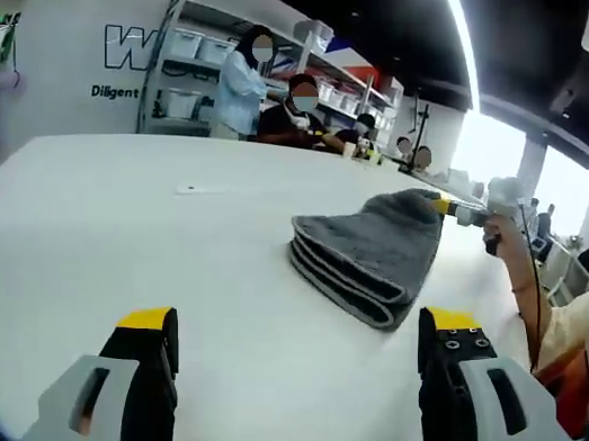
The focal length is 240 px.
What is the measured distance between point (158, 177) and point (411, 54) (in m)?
4.719

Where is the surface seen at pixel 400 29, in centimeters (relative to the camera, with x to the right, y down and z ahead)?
(160.9, -286.1, 247.7)

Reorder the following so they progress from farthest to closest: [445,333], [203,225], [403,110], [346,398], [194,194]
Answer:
1. [403,110]
2. [194,194]
3. [203,225]
4. [346,398]
5. [445,333]

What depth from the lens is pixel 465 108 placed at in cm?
446.4

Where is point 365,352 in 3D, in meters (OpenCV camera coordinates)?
(0.059, 0.113, 0.174)

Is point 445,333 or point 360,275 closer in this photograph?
point 445,333

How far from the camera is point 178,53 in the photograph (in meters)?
1.420

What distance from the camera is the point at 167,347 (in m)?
0.081

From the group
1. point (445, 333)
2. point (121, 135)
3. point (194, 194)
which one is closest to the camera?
point (445, 333)

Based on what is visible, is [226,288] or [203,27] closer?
[226,288]

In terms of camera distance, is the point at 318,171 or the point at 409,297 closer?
the point at 409,297

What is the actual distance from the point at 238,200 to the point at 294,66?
3.170m

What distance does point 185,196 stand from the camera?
36.0 cm

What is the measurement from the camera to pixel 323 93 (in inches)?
112.97

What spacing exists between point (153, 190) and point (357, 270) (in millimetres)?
333

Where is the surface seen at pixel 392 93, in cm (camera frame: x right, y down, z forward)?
(218.1, -278.5, 443.8)

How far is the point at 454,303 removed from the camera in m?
0.263

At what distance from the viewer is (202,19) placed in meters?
1.632

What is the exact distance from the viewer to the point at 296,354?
0.161 metres

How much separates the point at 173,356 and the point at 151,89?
2.030 meters

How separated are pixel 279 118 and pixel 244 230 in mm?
1547

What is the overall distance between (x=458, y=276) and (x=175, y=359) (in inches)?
16.94

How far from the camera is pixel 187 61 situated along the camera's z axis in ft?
4.852
